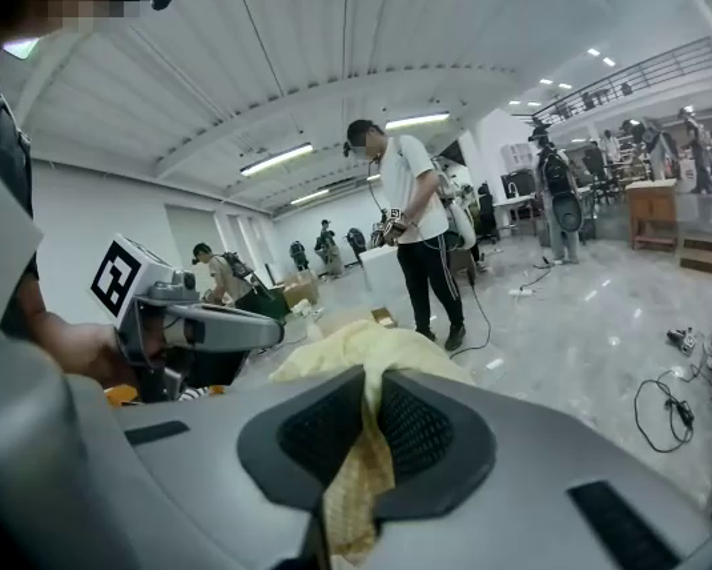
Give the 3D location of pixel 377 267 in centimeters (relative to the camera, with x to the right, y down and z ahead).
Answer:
(36.6, -31.1, 346.7)

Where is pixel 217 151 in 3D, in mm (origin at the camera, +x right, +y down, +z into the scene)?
(-2050, -1872, 2280)

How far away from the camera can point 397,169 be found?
116.9 cm

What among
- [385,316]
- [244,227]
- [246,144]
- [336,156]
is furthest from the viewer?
[244,227]

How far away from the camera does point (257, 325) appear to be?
0.587ft

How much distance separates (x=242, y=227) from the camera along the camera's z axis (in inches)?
179.57

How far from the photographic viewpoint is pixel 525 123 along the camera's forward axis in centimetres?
300.7

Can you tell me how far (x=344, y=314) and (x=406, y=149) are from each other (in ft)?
4.333

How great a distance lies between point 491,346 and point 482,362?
0.564 feet

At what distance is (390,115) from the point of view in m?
2.783

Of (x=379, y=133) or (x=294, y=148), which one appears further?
(x=294, y=148)

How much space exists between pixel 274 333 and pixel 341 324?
138.1cm

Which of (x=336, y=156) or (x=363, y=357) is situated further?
(x=336, y=156)

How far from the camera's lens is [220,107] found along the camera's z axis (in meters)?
1.503

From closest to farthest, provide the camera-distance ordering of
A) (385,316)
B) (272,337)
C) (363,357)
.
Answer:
(363,357), (272,337), (385,316)

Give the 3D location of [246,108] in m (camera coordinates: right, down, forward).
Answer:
(-1.323, -1.996, 1.713)

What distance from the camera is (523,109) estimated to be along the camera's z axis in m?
2.831

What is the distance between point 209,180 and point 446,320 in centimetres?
433.3

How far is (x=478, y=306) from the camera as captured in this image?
1.798m

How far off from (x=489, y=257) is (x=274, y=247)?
491.1 centimetres

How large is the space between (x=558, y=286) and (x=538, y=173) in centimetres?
128.0

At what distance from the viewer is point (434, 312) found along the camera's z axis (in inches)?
82.05

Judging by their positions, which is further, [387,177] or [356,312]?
[356,312]
